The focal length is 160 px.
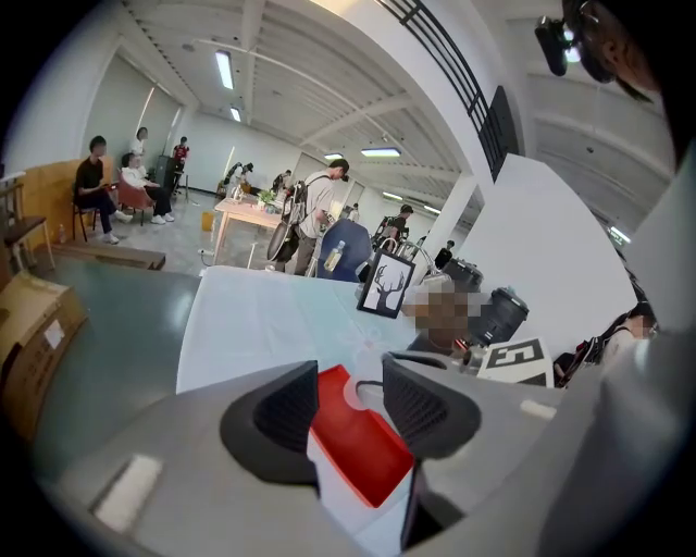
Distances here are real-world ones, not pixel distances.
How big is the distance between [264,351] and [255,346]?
1.9 centimetres

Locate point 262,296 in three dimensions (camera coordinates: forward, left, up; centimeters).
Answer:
(36.2, 20.7, -3.8)

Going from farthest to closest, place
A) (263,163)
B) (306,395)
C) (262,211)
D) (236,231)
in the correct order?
(263,163), (236,231), (262,211), (306,395)

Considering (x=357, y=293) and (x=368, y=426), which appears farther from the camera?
(x=357, y=293)

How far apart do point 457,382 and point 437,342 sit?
340 millimetres

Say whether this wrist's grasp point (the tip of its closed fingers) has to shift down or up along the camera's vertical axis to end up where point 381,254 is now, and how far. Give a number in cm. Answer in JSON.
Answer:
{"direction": "up", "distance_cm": 13.4}

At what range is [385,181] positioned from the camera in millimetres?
4349

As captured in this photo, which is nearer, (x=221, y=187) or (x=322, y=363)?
(x=322, y=363)

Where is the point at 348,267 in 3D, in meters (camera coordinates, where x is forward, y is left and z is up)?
(1.343, 0.011, 0.111)

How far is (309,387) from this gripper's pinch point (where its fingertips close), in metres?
0.04

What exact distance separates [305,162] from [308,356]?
5591mm

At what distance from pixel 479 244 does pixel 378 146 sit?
9.291 ft

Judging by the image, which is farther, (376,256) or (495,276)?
(495,276)

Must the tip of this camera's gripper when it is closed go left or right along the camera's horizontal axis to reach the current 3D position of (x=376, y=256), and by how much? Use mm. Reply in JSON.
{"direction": "right", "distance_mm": 73}

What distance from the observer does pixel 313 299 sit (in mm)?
448

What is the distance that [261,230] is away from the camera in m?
3.38

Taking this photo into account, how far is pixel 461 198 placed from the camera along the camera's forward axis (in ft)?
6.77

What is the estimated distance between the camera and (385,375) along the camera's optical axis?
0.10 m

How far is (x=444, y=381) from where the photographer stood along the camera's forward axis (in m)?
0.07

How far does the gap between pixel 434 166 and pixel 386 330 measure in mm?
3630

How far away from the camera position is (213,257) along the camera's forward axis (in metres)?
1.70

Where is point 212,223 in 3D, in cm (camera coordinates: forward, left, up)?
(224.0, 233.9, 97.5)

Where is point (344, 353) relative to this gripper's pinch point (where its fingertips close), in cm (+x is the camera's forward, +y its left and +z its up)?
(21.6, 2.0, -9.8)

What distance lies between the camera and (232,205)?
1.63 m

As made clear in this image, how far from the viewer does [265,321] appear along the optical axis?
305 millimetres

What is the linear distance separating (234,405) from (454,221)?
2889 mm

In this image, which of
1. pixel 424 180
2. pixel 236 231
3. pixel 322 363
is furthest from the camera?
pixel 424 180
